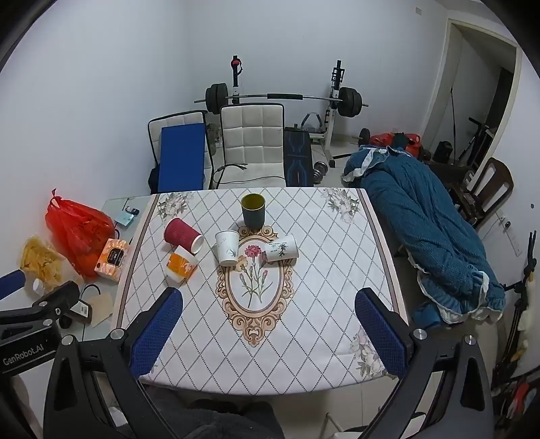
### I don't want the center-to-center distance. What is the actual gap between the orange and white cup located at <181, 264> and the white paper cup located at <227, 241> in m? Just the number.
0.062

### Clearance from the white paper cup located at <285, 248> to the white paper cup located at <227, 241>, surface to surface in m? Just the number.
0.075

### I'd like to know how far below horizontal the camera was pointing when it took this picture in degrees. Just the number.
51

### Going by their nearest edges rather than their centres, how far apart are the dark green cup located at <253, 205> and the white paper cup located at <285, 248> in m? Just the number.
0.089

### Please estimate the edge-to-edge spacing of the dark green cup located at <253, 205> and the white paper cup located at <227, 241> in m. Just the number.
0.054

